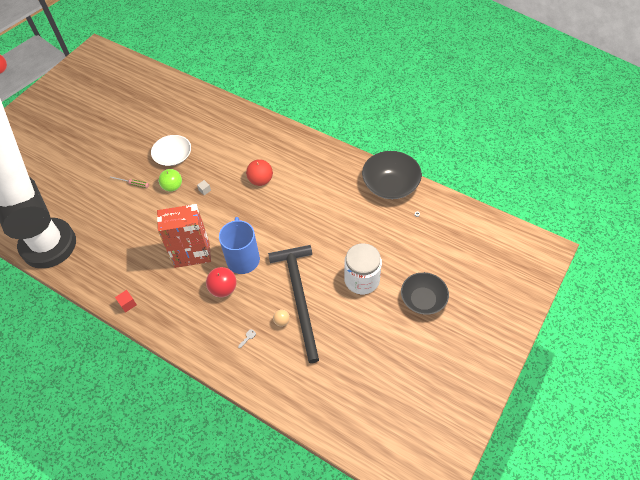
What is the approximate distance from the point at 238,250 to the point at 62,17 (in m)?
2.50

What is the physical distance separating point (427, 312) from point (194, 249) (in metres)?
0.59

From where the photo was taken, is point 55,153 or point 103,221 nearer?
point 103,221

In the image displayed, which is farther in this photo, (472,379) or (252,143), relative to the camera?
(252,143)

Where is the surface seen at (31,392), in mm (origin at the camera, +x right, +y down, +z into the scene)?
(-1012, 535, 2152)

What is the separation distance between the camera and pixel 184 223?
143.4 cm

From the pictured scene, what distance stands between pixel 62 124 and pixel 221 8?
5.587 feet

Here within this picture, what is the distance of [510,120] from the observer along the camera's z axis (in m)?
2.78

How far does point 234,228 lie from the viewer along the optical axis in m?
1.52

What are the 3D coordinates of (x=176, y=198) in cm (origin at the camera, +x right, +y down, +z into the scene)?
(-39.5, -11.4, 169.0)

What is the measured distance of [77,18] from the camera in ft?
10.76

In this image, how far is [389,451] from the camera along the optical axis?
51.28 inches

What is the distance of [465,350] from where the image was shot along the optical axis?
1421mm

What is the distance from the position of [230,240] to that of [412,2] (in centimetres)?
224.4

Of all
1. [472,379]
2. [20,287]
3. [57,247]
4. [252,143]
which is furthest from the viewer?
[20,287]

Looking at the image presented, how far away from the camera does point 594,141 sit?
269.5 centimetres

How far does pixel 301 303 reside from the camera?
1472 millimetres
